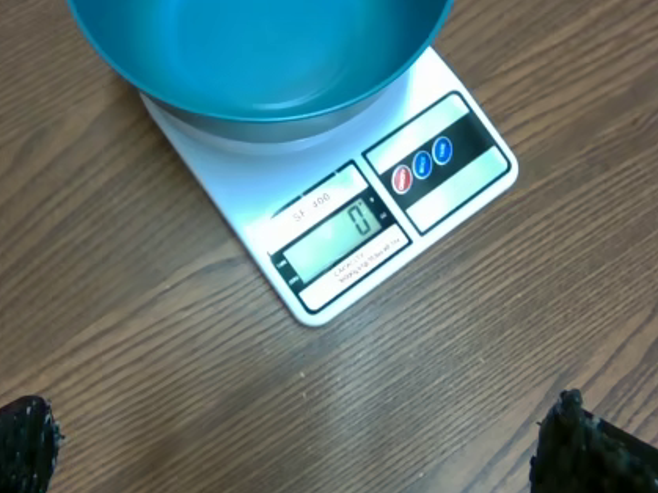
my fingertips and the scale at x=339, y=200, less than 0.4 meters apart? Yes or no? yes
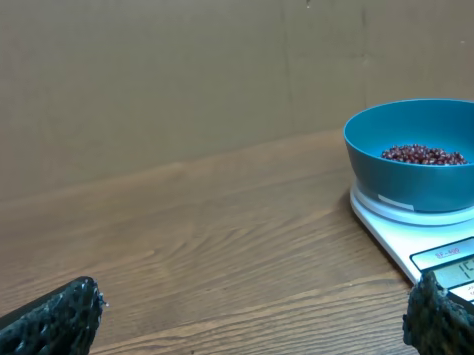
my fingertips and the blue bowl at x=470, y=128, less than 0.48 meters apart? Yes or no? yes
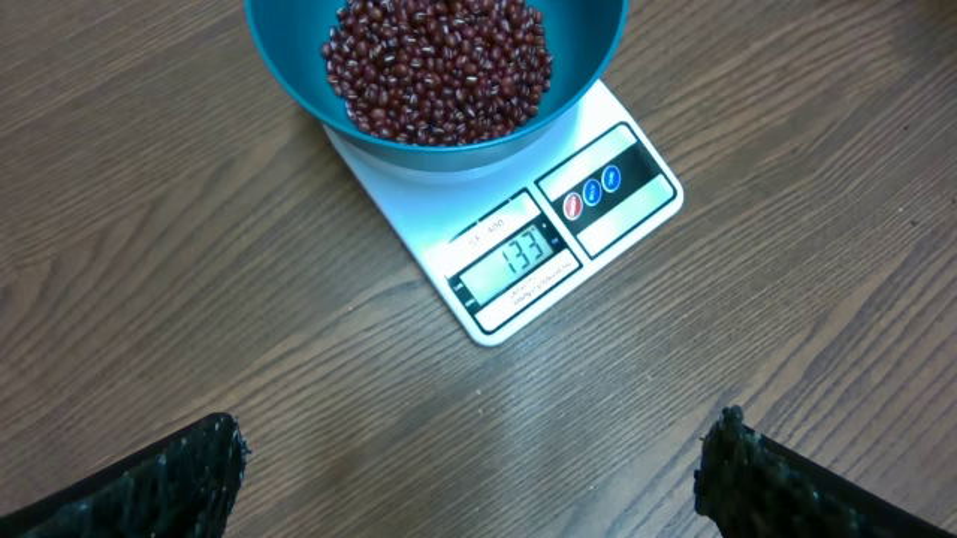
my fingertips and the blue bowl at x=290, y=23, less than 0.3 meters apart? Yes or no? yes
